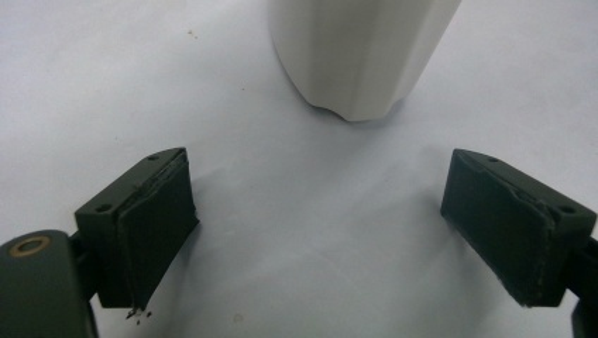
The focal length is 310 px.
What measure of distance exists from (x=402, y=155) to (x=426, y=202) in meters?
0.019

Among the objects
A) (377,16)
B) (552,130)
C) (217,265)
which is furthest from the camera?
(552,130)

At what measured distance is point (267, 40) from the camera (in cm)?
13.2

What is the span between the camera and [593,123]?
12.0 cm

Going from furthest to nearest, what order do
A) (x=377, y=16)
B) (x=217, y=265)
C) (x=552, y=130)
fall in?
(x=552, y=130) → (x=217, y=265) → (x=377, y=16)

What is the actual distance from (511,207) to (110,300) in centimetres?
8.9

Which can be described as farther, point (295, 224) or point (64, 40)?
point (64, 40)

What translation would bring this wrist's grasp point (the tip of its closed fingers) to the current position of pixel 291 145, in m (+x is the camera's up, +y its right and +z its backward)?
(0.015, -0.013, 0.000)

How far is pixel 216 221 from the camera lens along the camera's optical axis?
0.101m

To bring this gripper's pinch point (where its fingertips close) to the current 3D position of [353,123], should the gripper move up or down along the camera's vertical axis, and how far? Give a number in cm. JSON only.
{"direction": "up", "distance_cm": 2.4}

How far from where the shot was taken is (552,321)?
90 mm

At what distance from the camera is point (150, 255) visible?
70mm

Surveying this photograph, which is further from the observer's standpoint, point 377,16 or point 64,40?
point 64,40

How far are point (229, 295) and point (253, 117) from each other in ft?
0.207

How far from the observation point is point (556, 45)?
13.6cm

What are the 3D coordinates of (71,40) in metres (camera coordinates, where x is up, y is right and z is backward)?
(0.055, -0.097, -0.130)

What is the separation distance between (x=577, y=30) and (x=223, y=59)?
16.2cm

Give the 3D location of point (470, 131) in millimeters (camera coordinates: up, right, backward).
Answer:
(14, 67, -117)

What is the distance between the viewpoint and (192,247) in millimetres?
97

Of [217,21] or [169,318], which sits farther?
[217,21]

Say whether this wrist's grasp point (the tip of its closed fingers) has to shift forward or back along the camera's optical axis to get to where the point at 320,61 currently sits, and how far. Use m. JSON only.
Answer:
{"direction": "back", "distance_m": 0.019}

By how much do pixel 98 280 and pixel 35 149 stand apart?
7.6cm

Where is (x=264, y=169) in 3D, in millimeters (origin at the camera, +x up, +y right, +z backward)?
(0, -12, -109)

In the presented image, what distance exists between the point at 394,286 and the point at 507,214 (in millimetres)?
41

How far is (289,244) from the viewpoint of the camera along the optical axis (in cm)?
9.9

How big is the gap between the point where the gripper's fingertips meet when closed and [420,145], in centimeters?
3.9

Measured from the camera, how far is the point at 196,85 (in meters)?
0.122
